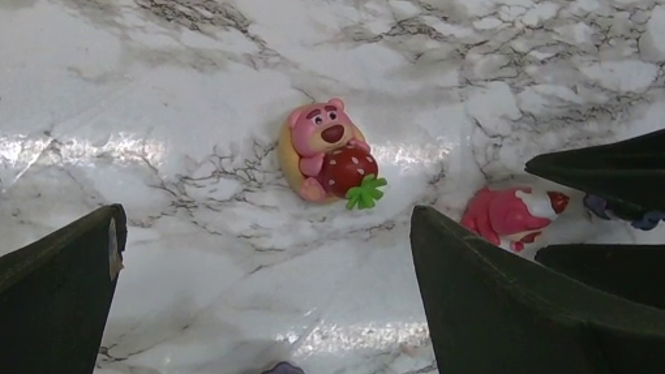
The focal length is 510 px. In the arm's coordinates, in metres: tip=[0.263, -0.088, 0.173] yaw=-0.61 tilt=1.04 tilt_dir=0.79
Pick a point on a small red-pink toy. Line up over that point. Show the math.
Small red-pink toy: pixel (511, 216)
Where the gripper would land: (204, 224)
Gap right in the picture ≈ 0.176 m
Gap up in the picture ≈ 0.002 m
Picture right, in the arm's axes = (cos(yaw), sin(yaw)) = (cos(-0.61), sin(-0.61)) = (0.820, -0.573)
Picture up, in the arm's axes = (-sin(yaw), cos(yaw)) = (0.573, 0.820)
Move = gap right × picture right + gap up × picture up = 0.176 × (0.820, -0.573) + 0.002 × (0.573, 0.820) = (0.145, -0.099) m
Target = tip + move = (0.263, -0.088) + (0.145, -0.099) = (0.408, -0.187) m
Distance to move = √(0.145² + (-0.099)²) = 0.176 m
Already lined up (within 0.02 m)? 0.176 ≥ 0.02, so no
